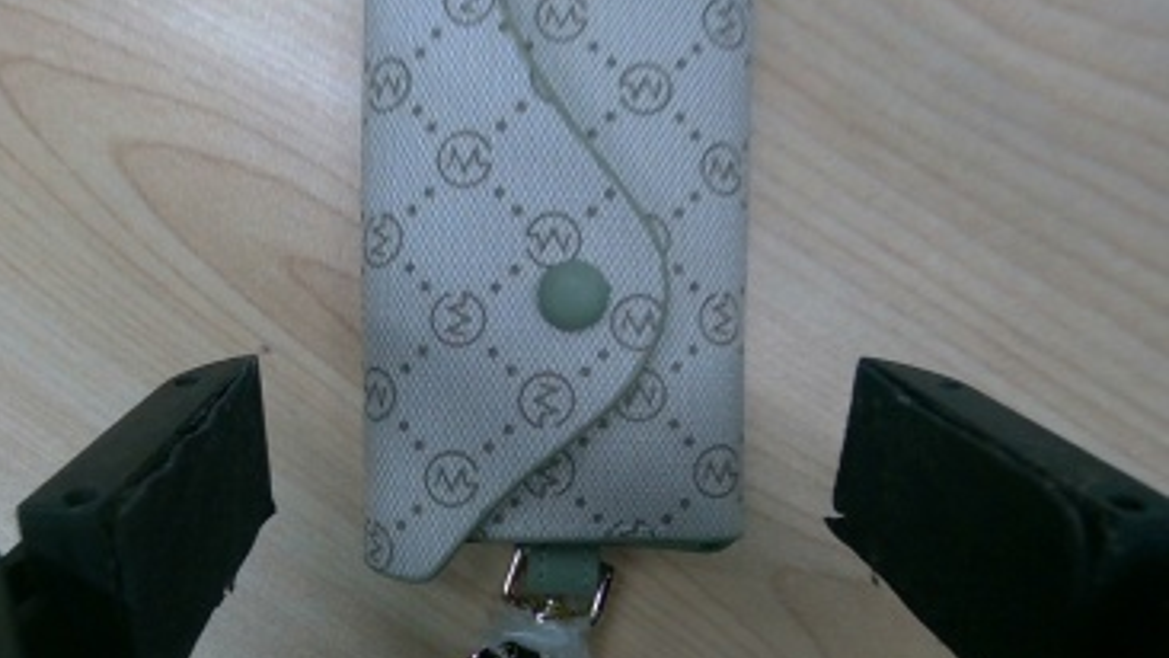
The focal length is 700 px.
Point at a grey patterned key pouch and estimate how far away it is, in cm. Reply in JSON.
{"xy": [560, 68], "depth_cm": 11.0}
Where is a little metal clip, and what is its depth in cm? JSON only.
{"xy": [544, 624], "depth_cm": 12.0}
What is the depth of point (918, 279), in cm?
13.0
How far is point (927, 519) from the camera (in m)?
0.076
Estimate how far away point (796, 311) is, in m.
0.130
